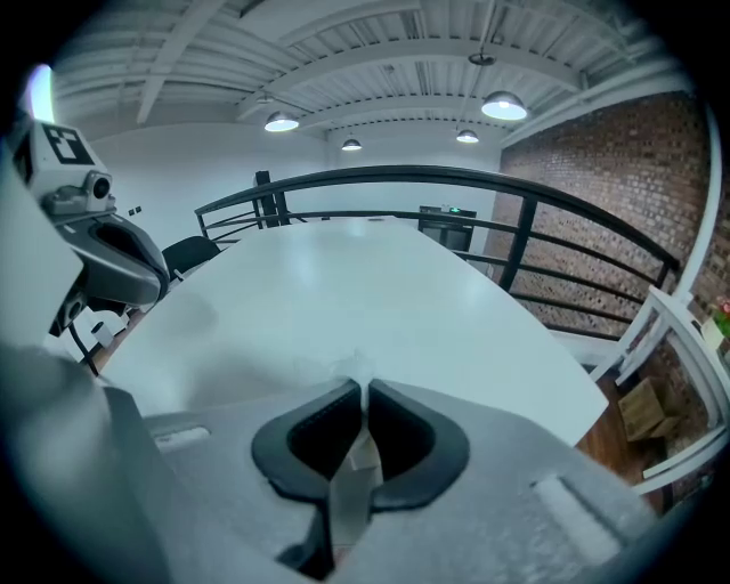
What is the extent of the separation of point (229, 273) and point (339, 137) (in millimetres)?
6527

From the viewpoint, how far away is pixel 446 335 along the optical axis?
0.156m

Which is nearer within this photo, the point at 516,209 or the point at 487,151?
the point at 516,209

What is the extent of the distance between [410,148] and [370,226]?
569.8cm

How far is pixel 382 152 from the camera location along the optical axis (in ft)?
14.687

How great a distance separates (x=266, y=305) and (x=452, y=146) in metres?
6.268

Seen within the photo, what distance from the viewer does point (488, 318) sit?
0.171 metres

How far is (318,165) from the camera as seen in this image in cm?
458.2

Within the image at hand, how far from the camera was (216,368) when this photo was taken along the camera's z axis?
12.4 centimetres

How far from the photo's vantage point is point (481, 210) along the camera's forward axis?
183.55 inches

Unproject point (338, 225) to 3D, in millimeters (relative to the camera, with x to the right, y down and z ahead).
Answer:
(-100, -245, 590)

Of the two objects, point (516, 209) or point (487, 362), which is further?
point (516, 209)

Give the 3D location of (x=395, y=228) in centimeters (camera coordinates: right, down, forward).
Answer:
(9.0, -20.1, 51.1)

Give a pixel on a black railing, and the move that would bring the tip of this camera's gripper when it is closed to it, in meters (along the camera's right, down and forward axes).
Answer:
(484, 179), offset (0.521, -0.551, 0.479)

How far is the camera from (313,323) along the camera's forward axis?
17.9 centimetres

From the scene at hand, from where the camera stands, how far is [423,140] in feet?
13.079

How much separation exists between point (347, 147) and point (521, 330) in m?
5.089

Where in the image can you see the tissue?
(356,368)

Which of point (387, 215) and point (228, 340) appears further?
point (387, 215)
